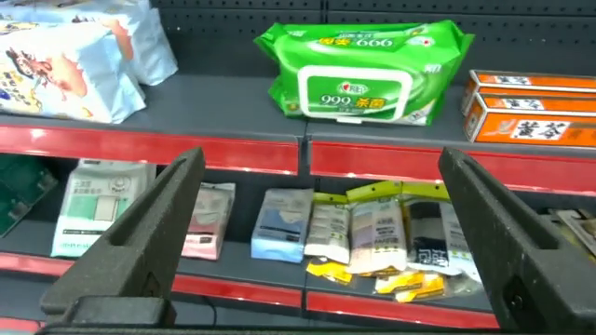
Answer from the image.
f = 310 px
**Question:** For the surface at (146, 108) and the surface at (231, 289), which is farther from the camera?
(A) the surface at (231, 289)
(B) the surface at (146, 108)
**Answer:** (A) the surface at (231, 289)

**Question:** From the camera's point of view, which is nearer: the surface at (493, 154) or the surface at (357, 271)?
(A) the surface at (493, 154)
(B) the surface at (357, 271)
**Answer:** (A) the surface at (493, 154)

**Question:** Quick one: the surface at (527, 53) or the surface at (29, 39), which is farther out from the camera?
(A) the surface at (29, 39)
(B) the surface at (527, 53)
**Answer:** (B) the surface at (527, 53)

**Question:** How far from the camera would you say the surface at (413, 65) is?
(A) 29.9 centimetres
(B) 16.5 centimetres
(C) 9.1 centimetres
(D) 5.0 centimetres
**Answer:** (A) 29.9 centimetres

